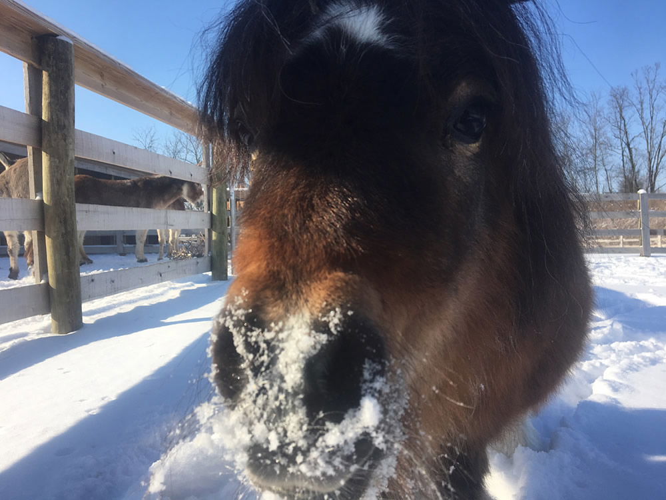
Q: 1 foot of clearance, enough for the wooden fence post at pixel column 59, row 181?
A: Yes.
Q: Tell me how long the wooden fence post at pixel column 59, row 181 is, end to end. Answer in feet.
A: 4.1 feet.
